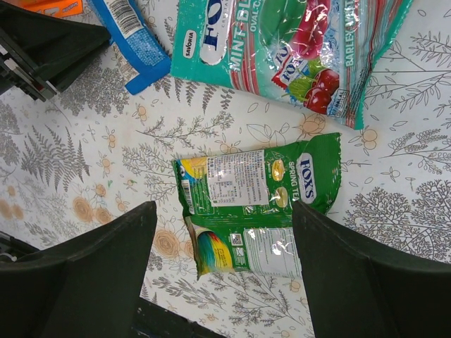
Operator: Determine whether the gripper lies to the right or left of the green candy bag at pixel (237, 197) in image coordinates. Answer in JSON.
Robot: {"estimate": "left"}
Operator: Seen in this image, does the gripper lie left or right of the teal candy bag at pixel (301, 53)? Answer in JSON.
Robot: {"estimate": "left"}
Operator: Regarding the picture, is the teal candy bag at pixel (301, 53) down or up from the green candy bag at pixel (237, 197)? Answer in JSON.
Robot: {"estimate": "up"}
